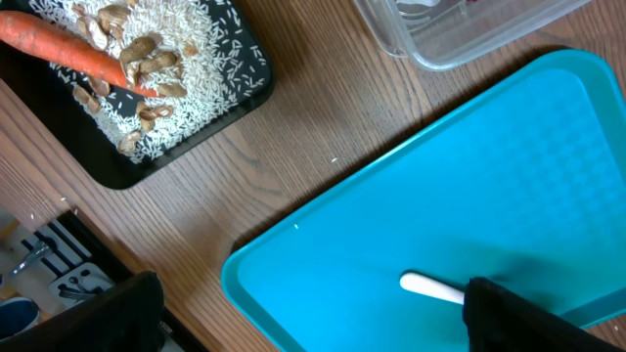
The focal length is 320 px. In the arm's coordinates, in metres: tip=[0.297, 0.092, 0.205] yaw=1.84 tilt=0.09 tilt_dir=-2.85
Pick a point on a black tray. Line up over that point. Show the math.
Black tray: pixel (26, 73)
Where the gripper would land: (314, 131)
Gap right in the picture ~ -0.250 m
Gap up in the picture ~ 0.050 m
Picture right, in the arm's axes = (cos(yaw), sin(yaw)) = (cos(1.84), sin(1.84)) = (-0.266, 0.964)
Picture up, in the arm's axes = (-sin(yaw), cos(yaw)) = (-0.964, -0.266)
Move = gap right * picture right + gap up * picture up = -0.250 * (-0.266, 0.964) + 0.050 * (-0.964, -0.266) = (0.018, -0.254) m
New position = tip + move = (0.297, 0.092) + (0.018, -0.254) = (0.315, -0.162) m
Distance to move = sqrt(0.018**2 + (-0.254)**2) = 0.255 m
Lined up before moving (within 0.02 m)? 0.255 >= 0.02, so no
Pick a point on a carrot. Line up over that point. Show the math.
Carrot: pixel (35, 37)
Where the gripper would land: (314, 131)
Gap right in the picture ~ -0.218 m
Gap up in the picture ~ 0.078 m
Picture right, in the arm's axes = (cos(yaw), sin(yaw)) = (cos(1.84), sin(1.84)) = (-0.266, 0.964)
Picture up, in the arm's axes = (-sin(yaw), cos(yaw)) = (-0.964, -0.266)
Move = gap right * picture right + gap up * picture up = -0.218 * (-0.266, 0.964) + 0.078 * (-0.964, -0.266) = (-0.017, -0.231) m
New position = tip + move = (0.297, 0.092) + (-0.017, -0.231) = (0.280, -0.139) m
Distance to move = sqrt((-0.017)**2 + (-0.231)**2) = 0.232 m
Lined up before moving (within 0.02 m)? 0.232 >= 0.02, so no
